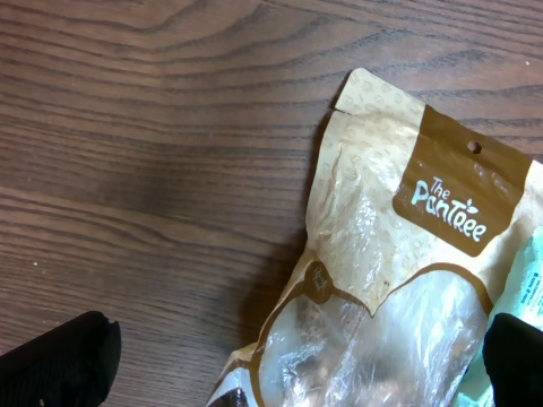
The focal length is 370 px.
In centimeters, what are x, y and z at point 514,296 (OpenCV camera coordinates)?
(12.5, 4.8, 18.1)

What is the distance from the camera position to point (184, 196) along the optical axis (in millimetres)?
211

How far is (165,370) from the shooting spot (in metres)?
0.23

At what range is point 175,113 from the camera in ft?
0.67

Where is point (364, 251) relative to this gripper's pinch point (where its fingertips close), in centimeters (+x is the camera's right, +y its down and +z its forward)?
(4.1, -1.1, 8.0)

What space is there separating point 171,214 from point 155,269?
0.116ft

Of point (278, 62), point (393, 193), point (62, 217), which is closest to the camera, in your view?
point (393, 193)

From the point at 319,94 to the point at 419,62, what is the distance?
0.06m

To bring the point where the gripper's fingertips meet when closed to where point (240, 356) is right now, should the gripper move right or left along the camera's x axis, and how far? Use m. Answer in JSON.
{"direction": "left", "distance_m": 0.020}

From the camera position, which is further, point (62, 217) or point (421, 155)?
point (62, 217)

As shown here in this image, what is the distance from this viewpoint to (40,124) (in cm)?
20.8

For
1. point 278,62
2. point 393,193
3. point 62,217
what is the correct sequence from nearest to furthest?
point 393,193
point 278,62
point 62,217

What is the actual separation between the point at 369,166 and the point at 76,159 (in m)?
0.16

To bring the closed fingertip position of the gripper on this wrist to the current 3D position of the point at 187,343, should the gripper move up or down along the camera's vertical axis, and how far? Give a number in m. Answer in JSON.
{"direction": "down", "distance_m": 0.052}

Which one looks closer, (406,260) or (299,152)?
(406,260)

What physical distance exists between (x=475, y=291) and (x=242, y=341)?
13.9 centimetres

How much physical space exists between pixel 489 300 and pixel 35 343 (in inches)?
8.37

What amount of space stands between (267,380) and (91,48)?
7.83 inches

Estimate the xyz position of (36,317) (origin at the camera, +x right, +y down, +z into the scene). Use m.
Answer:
(-0.143, 0.070, 0.230)

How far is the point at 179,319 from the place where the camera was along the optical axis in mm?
225

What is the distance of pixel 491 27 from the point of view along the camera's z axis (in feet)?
0.61

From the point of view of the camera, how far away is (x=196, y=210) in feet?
0.70

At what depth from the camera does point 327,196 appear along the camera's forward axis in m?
0.18

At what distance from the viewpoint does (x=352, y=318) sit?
0.575 ft

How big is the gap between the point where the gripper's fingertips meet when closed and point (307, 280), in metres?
0.09

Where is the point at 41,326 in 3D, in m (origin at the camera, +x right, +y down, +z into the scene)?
(-0.141, 0.075, 0.231)

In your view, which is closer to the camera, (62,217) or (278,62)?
(278,62)
